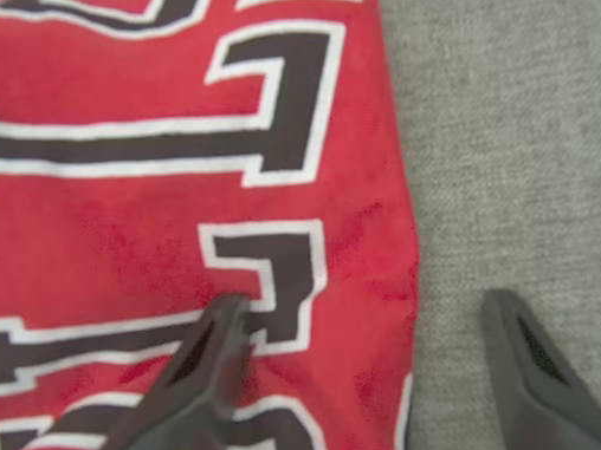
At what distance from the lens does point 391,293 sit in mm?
94

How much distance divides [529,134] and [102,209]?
0.073 meters

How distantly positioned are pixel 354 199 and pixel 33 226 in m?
0.050

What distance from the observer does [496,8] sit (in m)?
0.110

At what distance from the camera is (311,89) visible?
0.313 feet

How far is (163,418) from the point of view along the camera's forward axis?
77 millimetres

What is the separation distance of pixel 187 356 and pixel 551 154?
6.9 centimetres

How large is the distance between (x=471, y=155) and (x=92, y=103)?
0.211 feet

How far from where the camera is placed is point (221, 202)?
0.313 ft

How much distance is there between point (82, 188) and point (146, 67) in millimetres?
23

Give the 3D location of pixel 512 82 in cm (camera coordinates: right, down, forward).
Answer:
(3.8, -2.6, 10.5)

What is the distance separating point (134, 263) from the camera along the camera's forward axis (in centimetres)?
9.6

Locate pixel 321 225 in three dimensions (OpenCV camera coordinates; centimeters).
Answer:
(0.3, 0.0, 9.5)

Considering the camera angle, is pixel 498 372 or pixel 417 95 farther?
pixel 417 95

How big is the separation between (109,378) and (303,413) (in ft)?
0.110

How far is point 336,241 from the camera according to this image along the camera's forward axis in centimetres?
9.5

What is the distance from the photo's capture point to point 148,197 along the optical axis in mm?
95

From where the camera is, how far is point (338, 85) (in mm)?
96

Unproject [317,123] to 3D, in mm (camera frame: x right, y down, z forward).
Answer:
(3, -16, 95)
